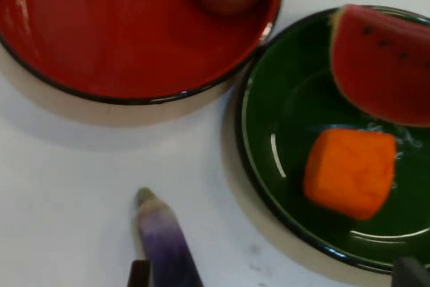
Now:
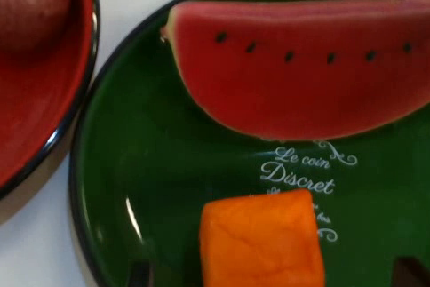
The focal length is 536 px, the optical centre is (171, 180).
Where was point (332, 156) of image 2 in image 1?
[405, 138]
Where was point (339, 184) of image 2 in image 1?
[406, 156]
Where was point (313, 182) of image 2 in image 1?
hidden
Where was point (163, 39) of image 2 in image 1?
[328, 24]
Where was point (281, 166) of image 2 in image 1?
hidden
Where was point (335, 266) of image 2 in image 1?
[389, 203]
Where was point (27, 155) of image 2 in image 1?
[216, 75]
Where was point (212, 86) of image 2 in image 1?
[348, 62]
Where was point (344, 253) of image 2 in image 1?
[397, 197]
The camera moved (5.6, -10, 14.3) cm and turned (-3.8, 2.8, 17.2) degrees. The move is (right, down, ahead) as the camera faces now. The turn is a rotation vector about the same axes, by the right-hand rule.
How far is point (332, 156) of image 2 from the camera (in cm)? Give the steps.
Match in image 1: (405, 138)
Lens distortion: small
Corrected for the turn = (405, 138) rotated by (3.8, -2.8, -17.2) degrees = (349, 40)
Shift in y = 40 - 156 = -116 px
Pixels from centre = 40 - 180 = -140 px
Depth = (focal length * move down - pixels from centre * move ahead) / shift = (536 * (-10) - (-140) * 14.3) / (-116) = (-5360 - (-2002)) / (-116) = -3358 / (-116) = 28.9 cm
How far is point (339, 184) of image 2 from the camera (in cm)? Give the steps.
Match in image 1: (406, 156)
Lens distortion: small
Corrected for the turn = (406, 156) rotated by (3.8, -2.8, -17.2) degrees = (355, 57)
Shift in y = 57 - 184 = -127 px
Pixels from centre = 57 - 180 = -123 px
Depth = (focal length * move down - pixels from centre * move ahead) / shift = (536 * (-10) - (-123) * 14.3) / (-127) = (-5360 - (-1758.9)) / (-127) = -3601.1 / (-127) = 28.4 cm
